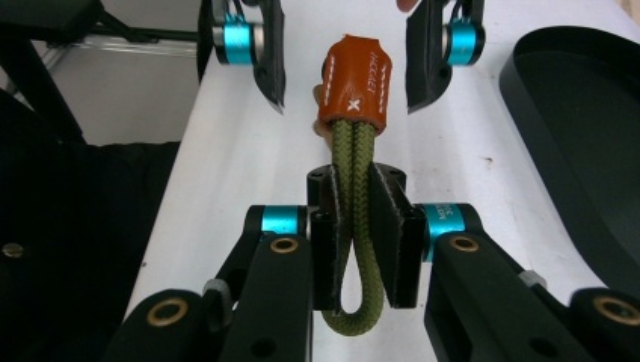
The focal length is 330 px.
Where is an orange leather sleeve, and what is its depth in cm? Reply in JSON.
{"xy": [356, 73], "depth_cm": 9.3}
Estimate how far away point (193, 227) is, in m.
0.23
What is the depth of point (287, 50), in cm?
35.6
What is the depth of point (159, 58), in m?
1.25
